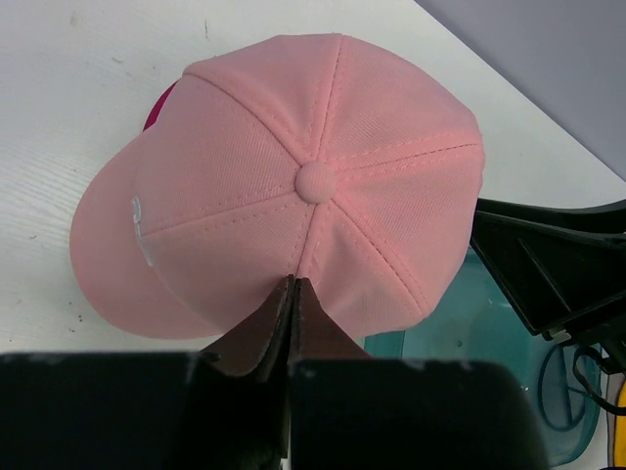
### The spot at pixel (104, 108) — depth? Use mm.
The camera is 313 mm from the spot at pixel (104, 108).

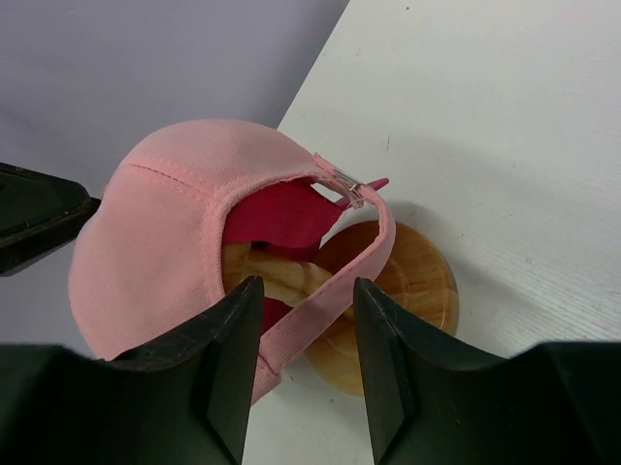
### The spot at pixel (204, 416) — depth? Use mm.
The camera is 70 mm from the spot at pixel (204, 416).

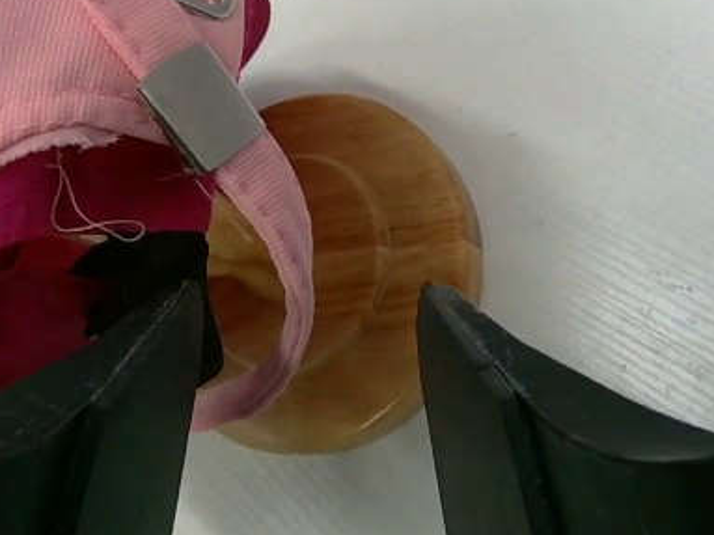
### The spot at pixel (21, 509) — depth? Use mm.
The camera is 61 mm from the spot at pixel (21, 509).

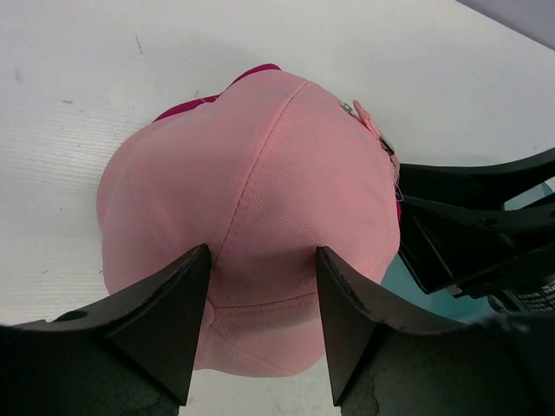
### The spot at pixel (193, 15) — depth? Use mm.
The camera is 351 mm from the spot at pixel (193, 15).

